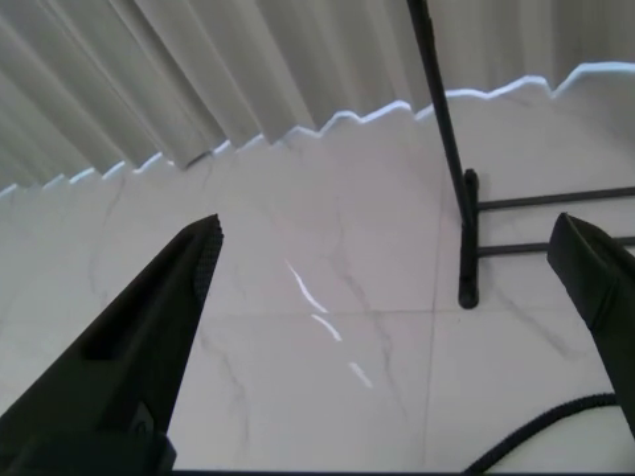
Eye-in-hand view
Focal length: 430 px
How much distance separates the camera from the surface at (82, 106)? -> 170.3cm
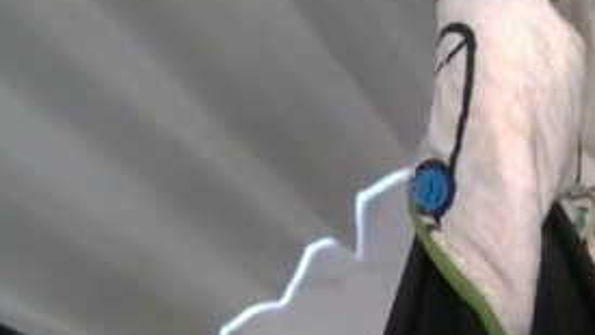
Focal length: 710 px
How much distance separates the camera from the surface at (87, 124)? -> 119.6cm
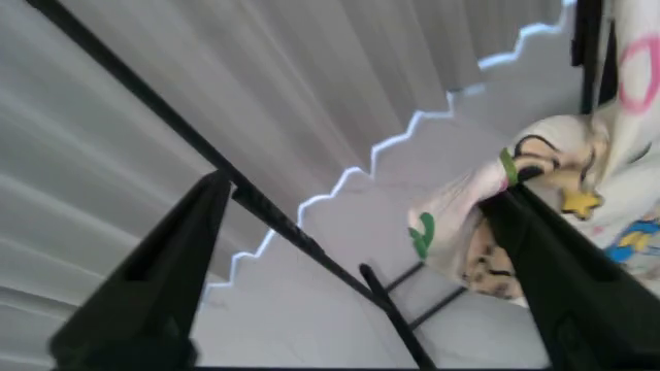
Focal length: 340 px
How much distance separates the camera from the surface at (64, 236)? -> 106.2cm
